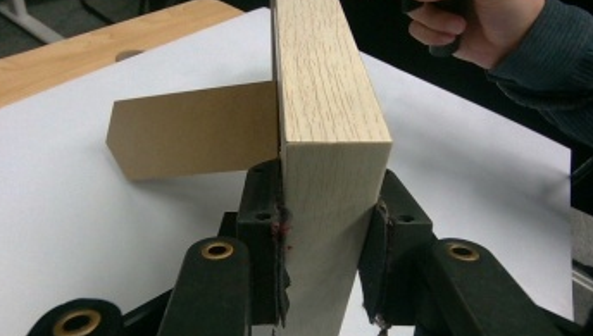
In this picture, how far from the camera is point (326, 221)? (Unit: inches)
3.3 inches
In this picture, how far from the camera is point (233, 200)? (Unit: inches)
12.1 inches
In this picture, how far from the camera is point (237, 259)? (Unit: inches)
2.7 inches
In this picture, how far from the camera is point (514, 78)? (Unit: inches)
12.5 inches
